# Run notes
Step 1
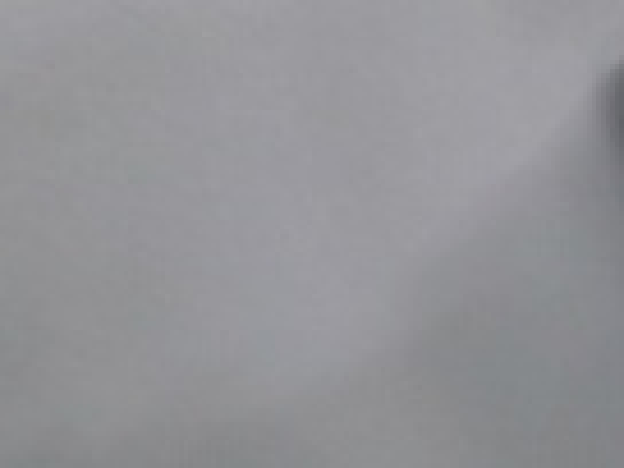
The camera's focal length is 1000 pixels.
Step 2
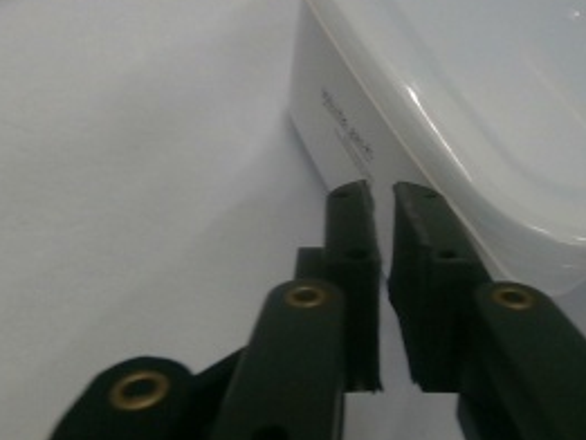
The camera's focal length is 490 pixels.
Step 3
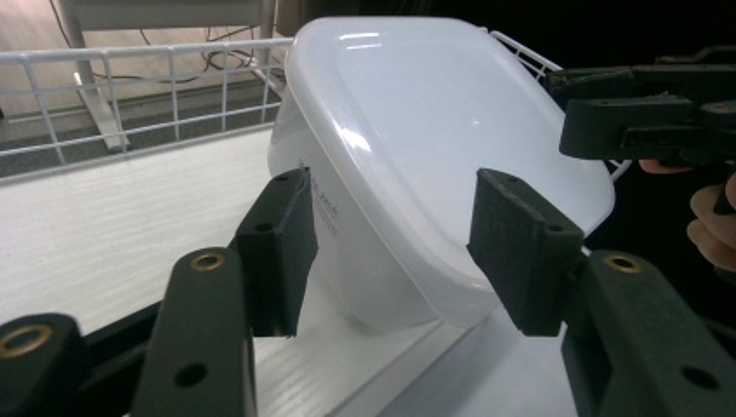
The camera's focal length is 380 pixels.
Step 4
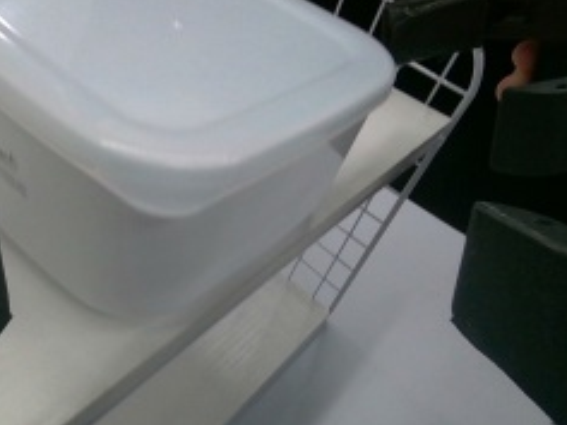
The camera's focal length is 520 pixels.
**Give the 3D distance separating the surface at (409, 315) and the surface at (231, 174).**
40.4 cm

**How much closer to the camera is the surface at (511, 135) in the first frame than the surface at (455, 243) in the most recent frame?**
42.5 cm

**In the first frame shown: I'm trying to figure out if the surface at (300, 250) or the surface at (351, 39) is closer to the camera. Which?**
the surface at (300, 250)

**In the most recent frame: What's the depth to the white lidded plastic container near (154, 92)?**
13.0 cm

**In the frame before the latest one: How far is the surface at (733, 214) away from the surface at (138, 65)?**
198.5 cm

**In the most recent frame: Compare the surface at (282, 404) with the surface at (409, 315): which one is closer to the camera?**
the surface at (282, 404)

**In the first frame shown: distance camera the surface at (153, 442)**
12.6 cm

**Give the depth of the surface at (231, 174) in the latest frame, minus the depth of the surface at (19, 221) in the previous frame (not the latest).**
-2.7 cm

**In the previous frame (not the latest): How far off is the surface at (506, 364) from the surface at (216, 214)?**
34.6 cm

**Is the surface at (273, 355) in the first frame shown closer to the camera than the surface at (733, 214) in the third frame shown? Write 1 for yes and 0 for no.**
1

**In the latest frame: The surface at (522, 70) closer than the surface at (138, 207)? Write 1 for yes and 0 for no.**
0

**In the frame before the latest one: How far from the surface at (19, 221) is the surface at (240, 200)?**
8.2 cm

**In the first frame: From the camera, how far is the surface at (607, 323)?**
15.4 cm

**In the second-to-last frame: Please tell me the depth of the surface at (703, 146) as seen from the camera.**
14.1 cm

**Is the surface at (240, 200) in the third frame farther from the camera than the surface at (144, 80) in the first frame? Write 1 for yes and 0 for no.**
1

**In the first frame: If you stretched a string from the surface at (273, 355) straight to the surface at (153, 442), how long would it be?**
2.1 cm

